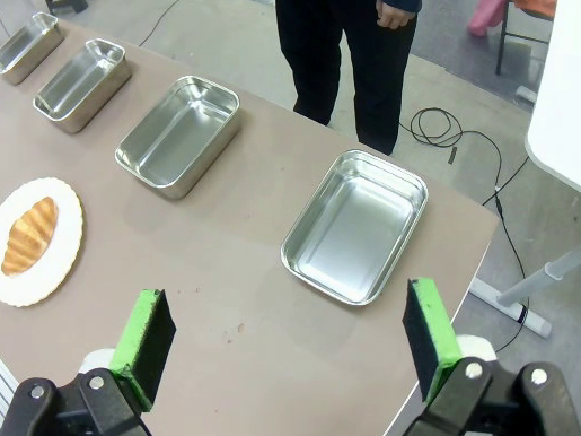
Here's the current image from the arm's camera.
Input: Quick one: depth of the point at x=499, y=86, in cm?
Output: 166.7 centimetres
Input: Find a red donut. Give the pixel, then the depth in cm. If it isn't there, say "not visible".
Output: not visible
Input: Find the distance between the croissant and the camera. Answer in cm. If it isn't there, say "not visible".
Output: 54.1 centimetres
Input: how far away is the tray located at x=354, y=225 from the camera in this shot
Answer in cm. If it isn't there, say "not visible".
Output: 53.6 centimetres
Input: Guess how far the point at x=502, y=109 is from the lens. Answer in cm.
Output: 161.7 centimetres
